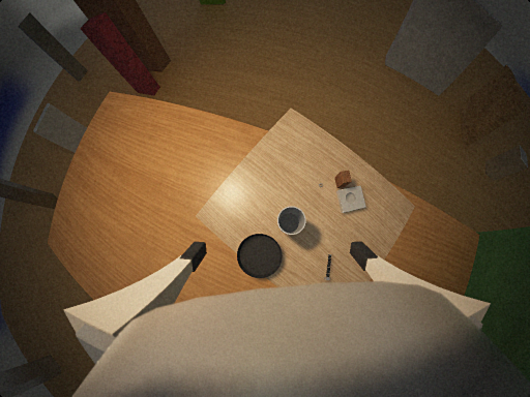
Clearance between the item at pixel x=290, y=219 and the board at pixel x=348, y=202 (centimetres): 11.5
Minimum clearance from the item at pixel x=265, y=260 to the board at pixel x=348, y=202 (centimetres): 18.4
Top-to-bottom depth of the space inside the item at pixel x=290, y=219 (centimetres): 9.3
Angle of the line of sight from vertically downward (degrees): 11
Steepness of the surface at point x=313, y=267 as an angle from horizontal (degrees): 0
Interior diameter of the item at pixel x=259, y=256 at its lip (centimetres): 11.1
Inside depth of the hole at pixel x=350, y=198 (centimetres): 1.2
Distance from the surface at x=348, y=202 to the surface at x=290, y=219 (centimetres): 16.4
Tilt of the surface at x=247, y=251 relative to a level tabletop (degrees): 0
